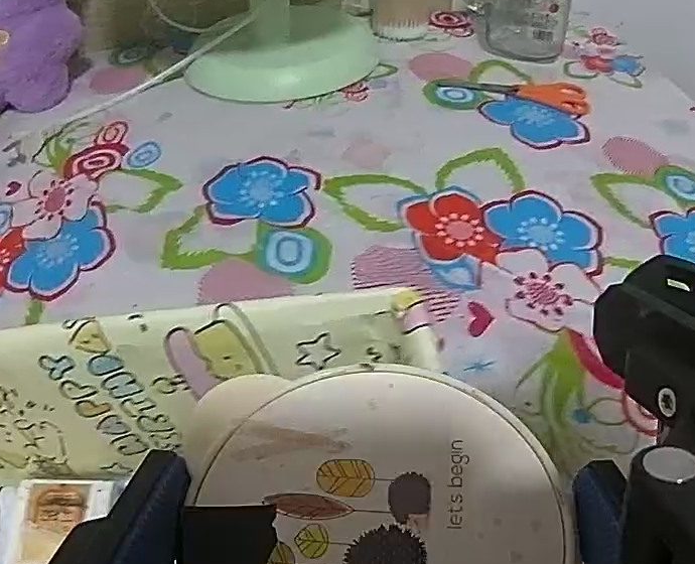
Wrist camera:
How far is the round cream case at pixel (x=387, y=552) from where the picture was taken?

Looks like 10 centimeters.

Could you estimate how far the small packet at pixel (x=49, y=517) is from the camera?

20 centimeters, roughly.

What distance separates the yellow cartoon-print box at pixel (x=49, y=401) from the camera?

Depth: 19 centimeters.

